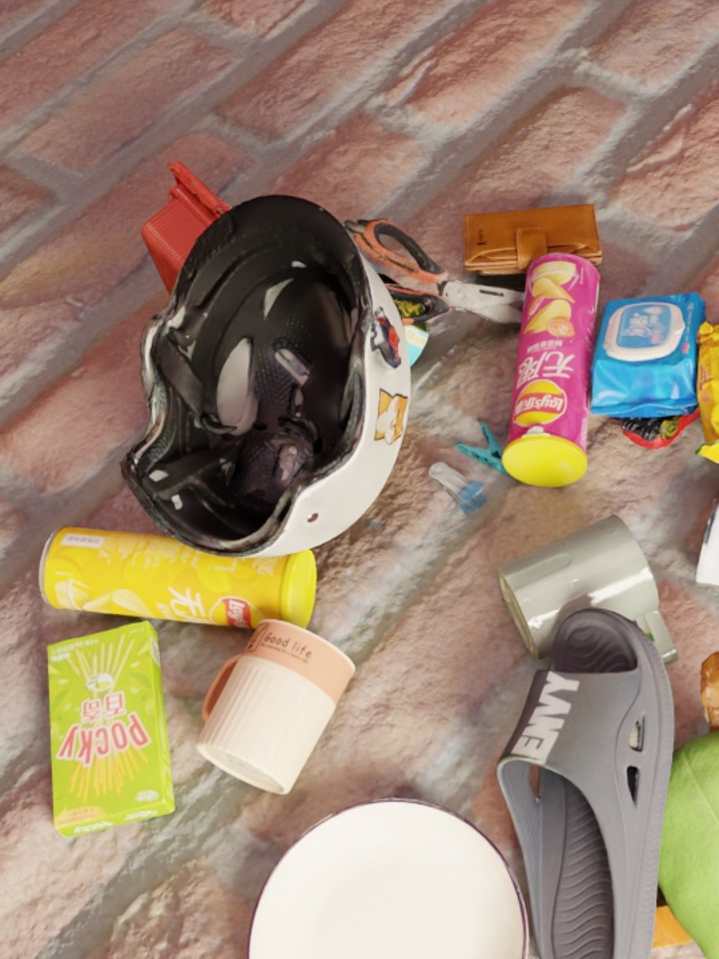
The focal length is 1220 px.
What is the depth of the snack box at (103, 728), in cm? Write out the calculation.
Edges: (98, 633), (115, 826)
Actual size across the line of sight ≈ 15.1 cm
Size in the image = √((115 - 98)² + (826 - 633)²) = 194 px
Distance = focal length × actual size / size in the image = 1220 × 15.1 / 194 = 95.0 cm
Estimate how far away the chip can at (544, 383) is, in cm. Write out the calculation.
Edges: (558, 252), (543, 487)
Actual size across the line of sight ≈ 20.7 cm
Size in the image = √((558 - 543)² + (487 - 252)²) = 235 px
Distance = focal length × actual size / size in the image = 1220 × 20.7 / 235 = 107.5 cm
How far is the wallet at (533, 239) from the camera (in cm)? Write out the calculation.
Edges: (463, 247), (599, 234)
Actual size across the line of sight ≈ 13.0 cm
Size in the image = √((599 - 463)² + (247 - 234)²) = 137 px
Distance = focal length × actual size / size in the image = 1220 × 13.0 / 137 = 115.8 cm
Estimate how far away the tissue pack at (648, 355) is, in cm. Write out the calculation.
Edges: (650, 296), (650, 418)
Actual size across the line of sight ≈ 10.6 cm
Size in the image = 418 - 296 = 122 px
Distance = focal length × actual size / size in the image = 1220 × 10.6 / 122 = 106.0 cm
